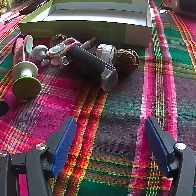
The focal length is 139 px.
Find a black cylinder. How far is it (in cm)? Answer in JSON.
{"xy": [91, 66], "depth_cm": 14.1}
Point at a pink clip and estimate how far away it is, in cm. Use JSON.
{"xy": [58, 49], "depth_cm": 16.5}
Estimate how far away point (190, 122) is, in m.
0.123
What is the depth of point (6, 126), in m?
0.118
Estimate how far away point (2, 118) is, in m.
0.124
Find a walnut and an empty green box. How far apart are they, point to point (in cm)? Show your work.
Walnut: at (125, 60), depth: about 15.1 cm
Empty green box: at (85, 30), depth: about 19.9 cm
Difference across the image: about 7.9 cm
Depth difference = 19.9 - 15.1 = 4.8 cm
Straight-line distance = sqrt(difference across the image^2 + depth difference^2) = sqrt(7.9^2 + 4.8^2) = 9.2 cm
